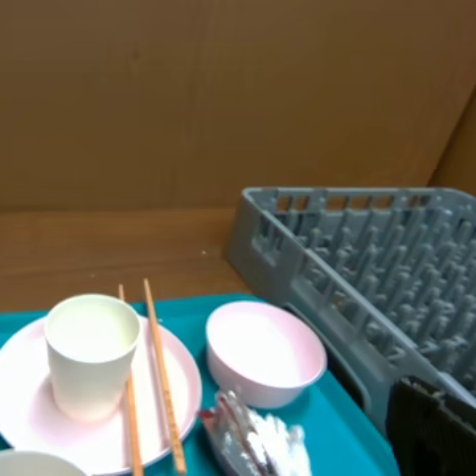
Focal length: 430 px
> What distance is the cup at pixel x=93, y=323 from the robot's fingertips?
The fingertips are 28.7 centimeters from the cup at pixel x=93, y=323.
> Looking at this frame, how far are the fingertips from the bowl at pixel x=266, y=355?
The fingertips are 39.6 centimeters from the bowl at pixel x=266, y=355.
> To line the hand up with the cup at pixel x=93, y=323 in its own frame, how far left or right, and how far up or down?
The alignment correction needed for the cup at pixel x=93, y=323 in the gripper frame is 7.8 centimeters left and 15.5 centimeters down.
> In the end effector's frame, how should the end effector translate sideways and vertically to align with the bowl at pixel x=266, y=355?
Aligning the claw with the bowl at pixel x=266, y=355 in the gripper's frame takes 9.0 centimeters right and 24.8 centimeters down.
